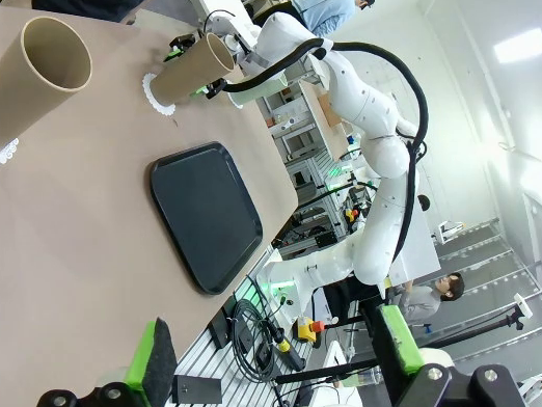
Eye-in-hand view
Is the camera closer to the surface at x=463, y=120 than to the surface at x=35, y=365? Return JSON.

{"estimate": false}

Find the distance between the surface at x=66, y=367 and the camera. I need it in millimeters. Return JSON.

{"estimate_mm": 350}

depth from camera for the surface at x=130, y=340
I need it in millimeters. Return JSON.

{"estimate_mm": 451}

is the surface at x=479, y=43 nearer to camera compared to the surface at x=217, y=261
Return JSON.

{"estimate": false}

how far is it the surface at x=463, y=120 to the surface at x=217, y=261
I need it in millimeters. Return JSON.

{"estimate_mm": 4835}

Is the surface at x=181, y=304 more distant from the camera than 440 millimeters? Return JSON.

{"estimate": true}

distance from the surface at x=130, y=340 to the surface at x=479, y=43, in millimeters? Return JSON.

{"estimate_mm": 4492}

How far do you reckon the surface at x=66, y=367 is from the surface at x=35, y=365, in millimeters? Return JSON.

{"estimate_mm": 42}

